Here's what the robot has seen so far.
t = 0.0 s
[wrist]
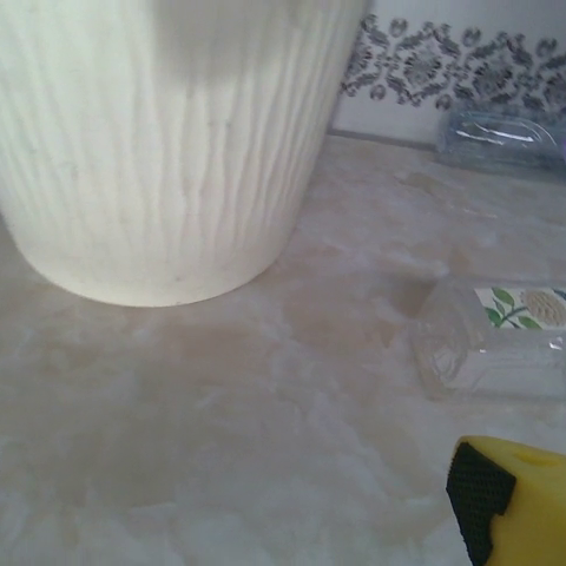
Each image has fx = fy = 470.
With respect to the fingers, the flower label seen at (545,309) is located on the right.
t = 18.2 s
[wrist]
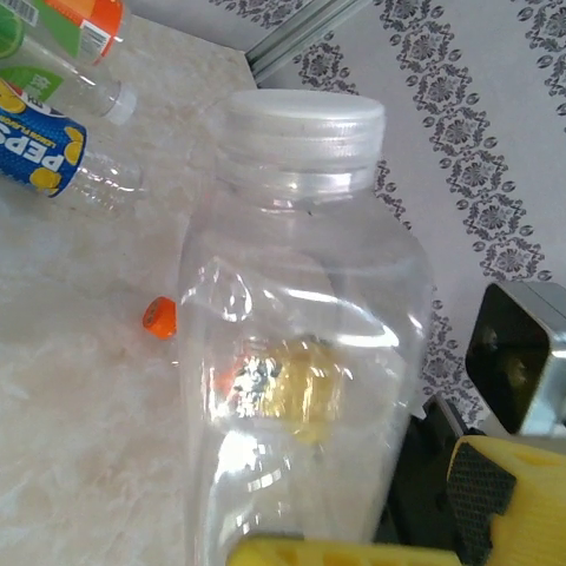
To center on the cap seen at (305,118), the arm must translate right.
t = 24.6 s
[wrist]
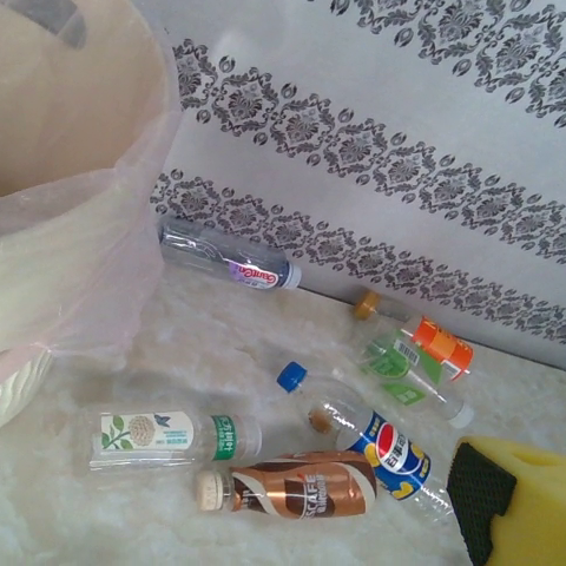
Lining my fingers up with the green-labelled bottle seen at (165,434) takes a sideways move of 4.4cm left.
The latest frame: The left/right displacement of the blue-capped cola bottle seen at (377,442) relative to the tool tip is 15.8cm right.
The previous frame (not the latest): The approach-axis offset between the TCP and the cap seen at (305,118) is 3.9cm.
